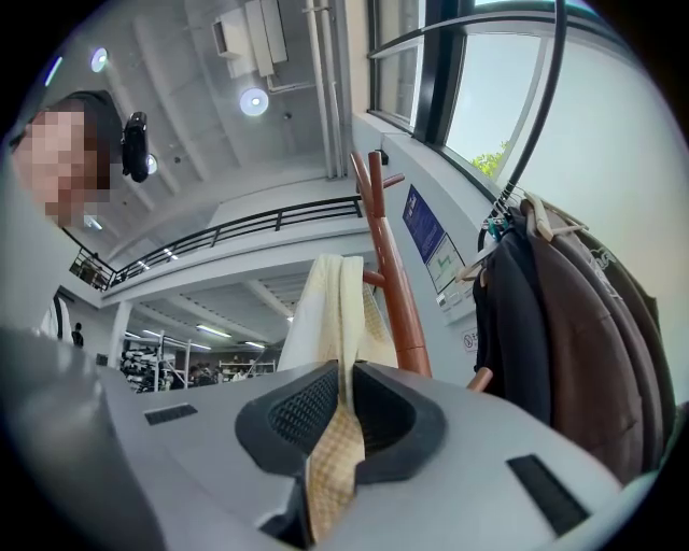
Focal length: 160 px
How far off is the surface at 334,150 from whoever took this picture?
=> 2.76 m
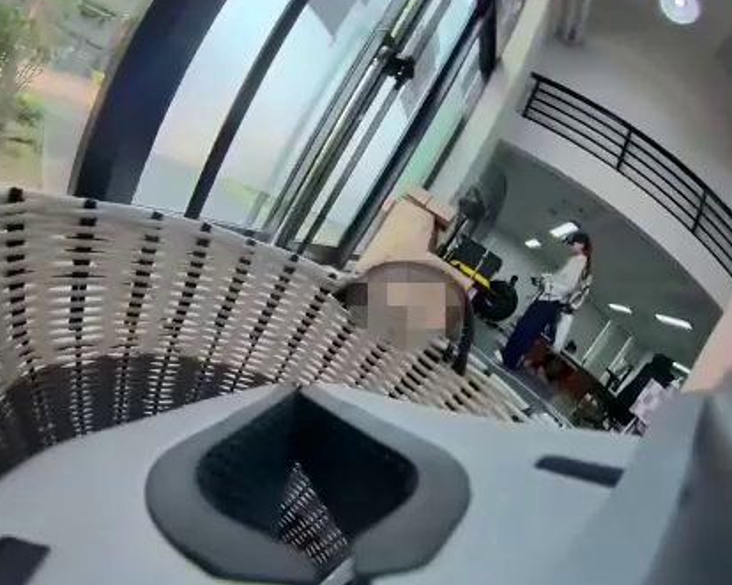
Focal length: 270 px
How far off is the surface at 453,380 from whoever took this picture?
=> 0.25 m
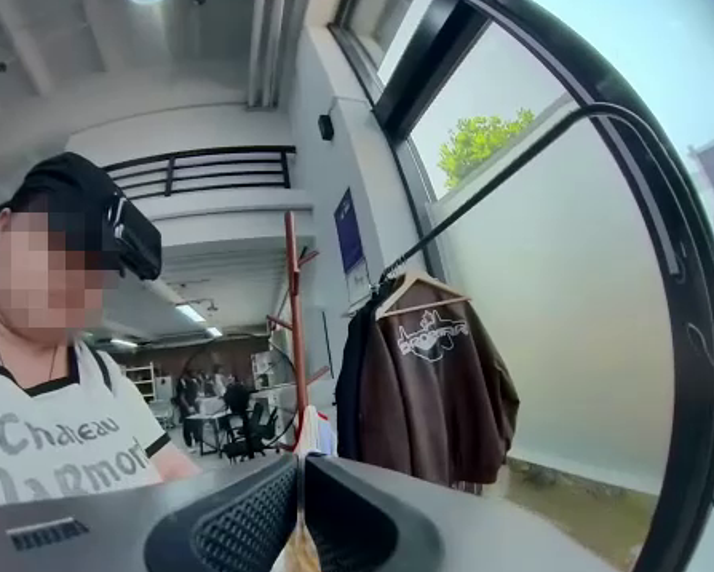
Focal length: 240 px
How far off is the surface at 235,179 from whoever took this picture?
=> 2.44 m
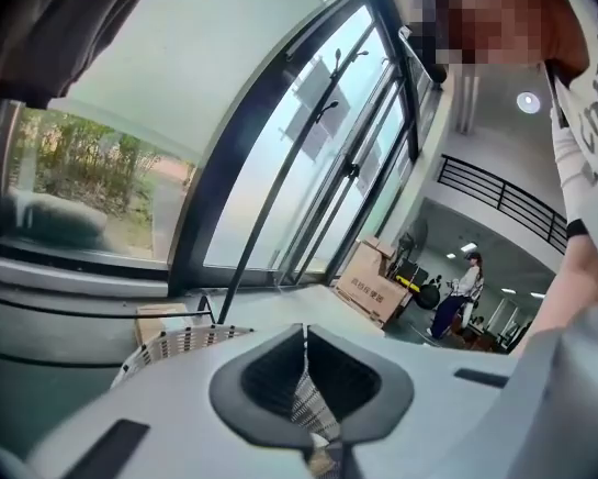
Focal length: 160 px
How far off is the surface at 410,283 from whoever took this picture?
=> 1.93 m
